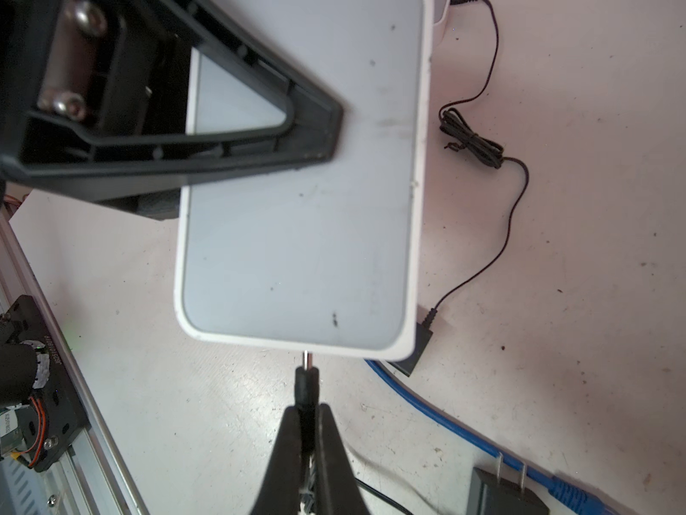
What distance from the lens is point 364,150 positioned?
0.268ft

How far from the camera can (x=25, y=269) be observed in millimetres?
345

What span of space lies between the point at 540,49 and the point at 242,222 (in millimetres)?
323

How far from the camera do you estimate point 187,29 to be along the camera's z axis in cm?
7.4

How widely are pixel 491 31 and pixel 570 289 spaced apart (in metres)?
0.231

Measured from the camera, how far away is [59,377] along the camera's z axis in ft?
0.927

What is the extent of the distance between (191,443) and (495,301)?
283 millimetres

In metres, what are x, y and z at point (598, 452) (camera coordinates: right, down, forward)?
(0.156, 0.113, 0.204)

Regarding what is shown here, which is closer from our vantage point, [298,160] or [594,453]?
[298,160]

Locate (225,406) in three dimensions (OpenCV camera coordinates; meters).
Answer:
(-0.108, 0.127, 0.251)

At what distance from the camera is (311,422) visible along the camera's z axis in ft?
0.286

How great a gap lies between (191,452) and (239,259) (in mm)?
259

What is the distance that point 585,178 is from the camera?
0.245 m

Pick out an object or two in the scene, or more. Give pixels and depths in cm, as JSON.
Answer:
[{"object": "black barrel plug", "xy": [305, 383], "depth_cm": 9.1}]

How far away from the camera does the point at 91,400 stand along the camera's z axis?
278mm

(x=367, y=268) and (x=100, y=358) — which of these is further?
(x=100, y=358)

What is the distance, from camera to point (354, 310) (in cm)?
8.0

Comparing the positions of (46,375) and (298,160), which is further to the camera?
(46,375)
